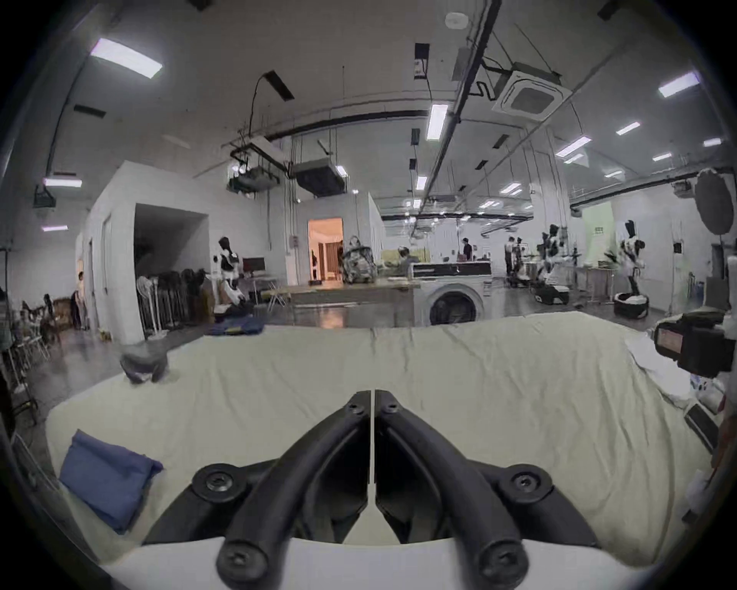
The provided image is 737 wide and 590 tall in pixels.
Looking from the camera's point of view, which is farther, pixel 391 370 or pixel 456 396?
pixel 391 370

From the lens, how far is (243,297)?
3543 mm

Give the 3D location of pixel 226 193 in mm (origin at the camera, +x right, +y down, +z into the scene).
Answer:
(-3721, -2670, 4528)

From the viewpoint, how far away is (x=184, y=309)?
3.711 meters

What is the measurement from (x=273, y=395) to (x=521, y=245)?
7488mm

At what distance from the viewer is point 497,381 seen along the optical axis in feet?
1.471

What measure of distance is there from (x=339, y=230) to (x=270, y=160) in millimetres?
3089

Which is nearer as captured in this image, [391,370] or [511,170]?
[391,370]

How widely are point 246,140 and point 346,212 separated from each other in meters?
3.602

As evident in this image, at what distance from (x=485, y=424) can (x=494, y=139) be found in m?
8.755

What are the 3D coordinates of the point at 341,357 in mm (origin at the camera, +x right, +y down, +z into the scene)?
(-89, 198, 682)

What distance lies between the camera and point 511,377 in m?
0.449

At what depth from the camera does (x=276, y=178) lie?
17.922 feet

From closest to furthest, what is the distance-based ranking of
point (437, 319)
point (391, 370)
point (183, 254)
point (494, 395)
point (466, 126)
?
1. point (494, 395)
2. point (391, 370)
3. point (437, 319)
4. point (183, 254)
5. point (466, 126)

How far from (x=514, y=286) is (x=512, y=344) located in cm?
656.0

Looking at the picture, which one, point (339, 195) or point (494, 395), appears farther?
point (339, 195)

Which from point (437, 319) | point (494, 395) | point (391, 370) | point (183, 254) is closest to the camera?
point (494, 395)

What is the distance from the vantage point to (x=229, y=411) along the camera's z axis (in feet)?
1.209

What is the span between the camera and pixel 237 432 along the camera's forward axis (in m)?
0.314

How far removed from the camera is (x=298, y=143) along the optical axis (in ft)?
18.238

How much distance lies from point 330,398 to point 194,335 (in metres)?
3.730

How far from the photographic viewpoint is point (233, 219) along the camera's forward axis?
485.1 cm

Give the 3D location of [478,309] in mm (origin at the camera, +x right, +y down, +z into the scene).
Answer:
(802, 98, 1474)
